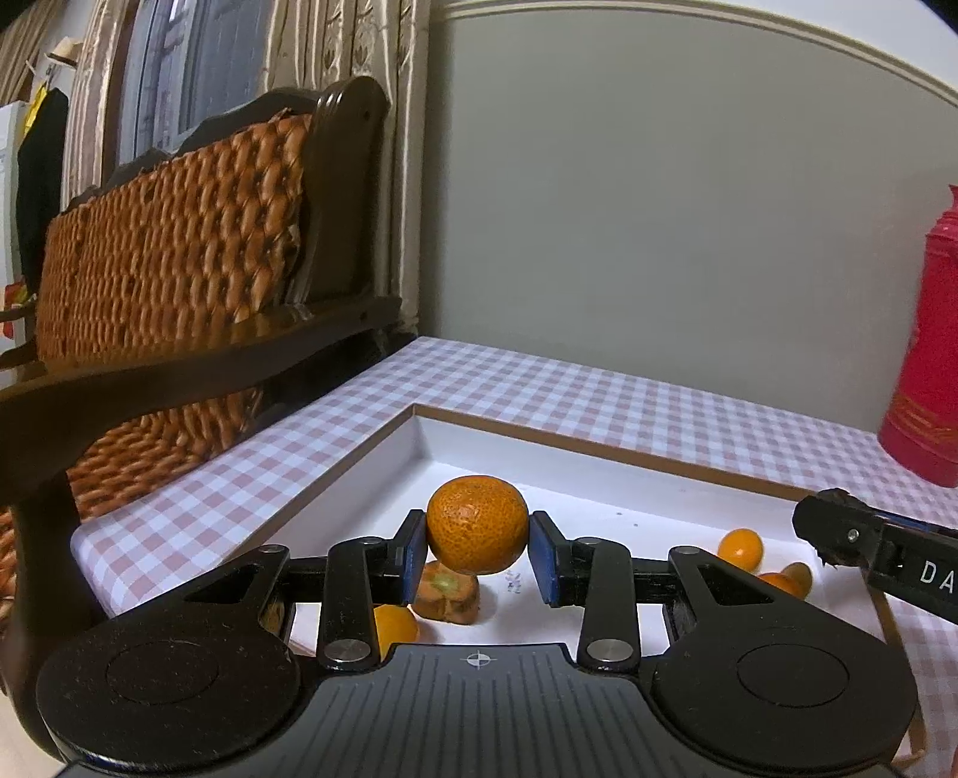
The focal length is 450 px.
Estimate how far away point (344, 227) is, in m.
0.552
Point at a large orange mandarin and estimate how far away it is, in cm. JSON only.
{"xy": [477, 517], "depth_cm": 13.9}
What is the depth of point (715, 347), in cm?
53.1
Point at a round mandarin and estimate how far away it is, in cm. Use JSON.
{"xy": [743, 549], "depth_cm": 22.1}
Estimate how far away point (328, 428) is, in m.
0.385
